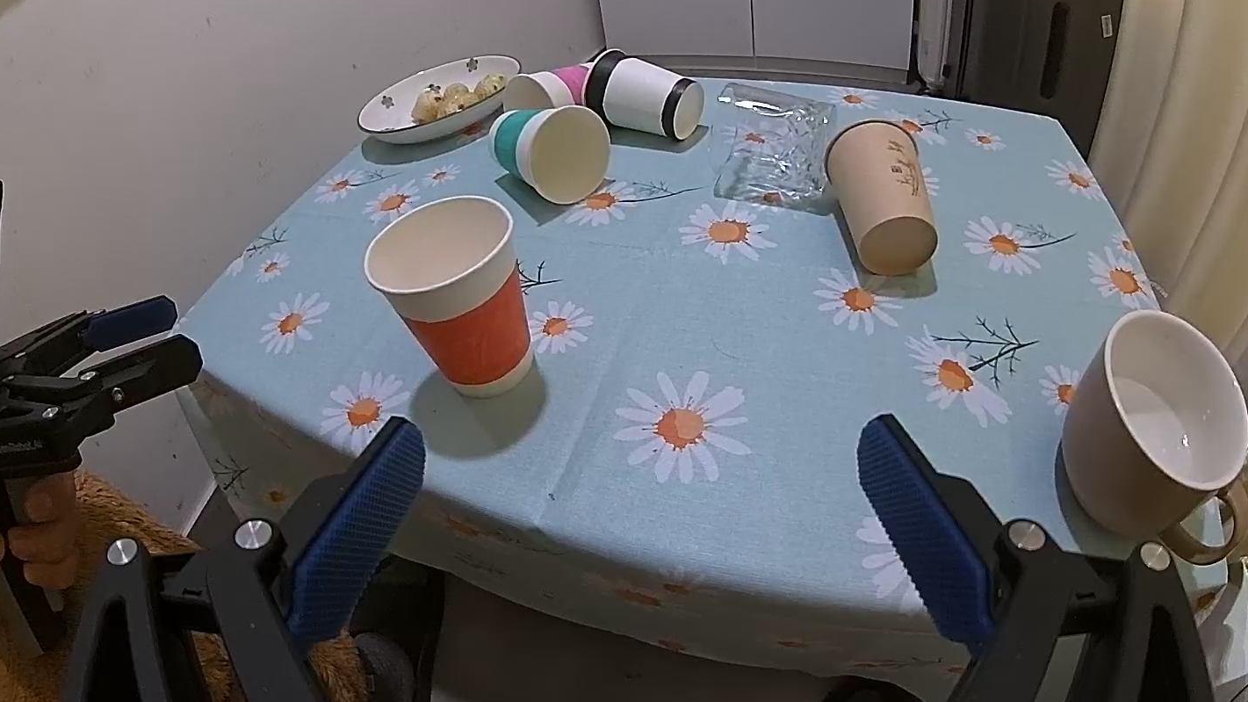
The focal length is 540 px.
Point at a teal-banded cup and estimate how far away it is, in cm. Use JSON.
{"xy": [553, 149], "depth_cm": 38.6}
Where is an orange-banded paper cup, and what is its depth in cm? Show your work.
Location: (446, 260)
Edges: (410, 211), (531, 363)
Apparent size = sqrt((531 - 410)**2 + (363 - 211)**2) = 194 px
Physical size ~ 10.5 cm
Distance from the camera = focal length * physical size / apparent size = 540 * 10.5 / 194 = 29.2 cm
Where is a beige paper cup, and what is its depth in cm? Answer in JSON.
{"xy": [870, 161], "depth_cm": 30.9}
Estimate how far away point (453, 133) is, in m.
0.556
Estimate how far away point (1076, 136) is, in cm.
90.9
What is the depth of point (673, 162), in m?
0.445
